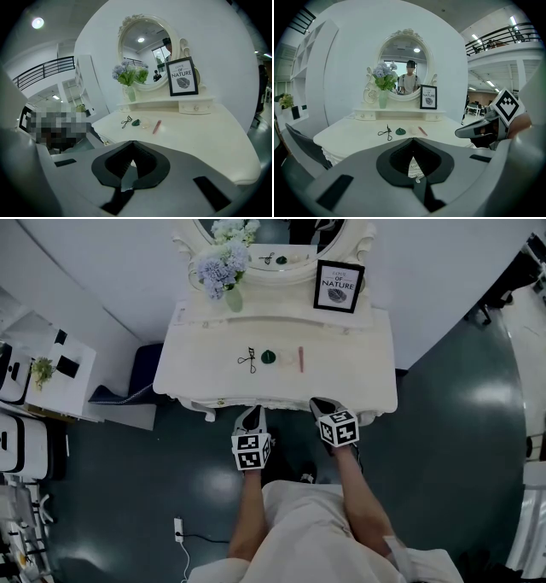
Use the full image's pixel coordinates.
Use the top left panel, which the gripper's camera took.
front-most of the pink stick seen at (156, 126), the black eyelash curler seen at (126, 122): pink stick
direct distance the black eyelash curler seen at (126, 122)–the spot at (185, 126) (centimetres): 32
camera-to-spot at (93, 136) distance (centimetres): 99
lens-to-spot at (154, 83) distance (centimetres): 44
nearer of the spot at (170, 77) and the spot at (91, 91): spot at (170, 77)
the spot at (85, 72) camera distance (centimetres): 86
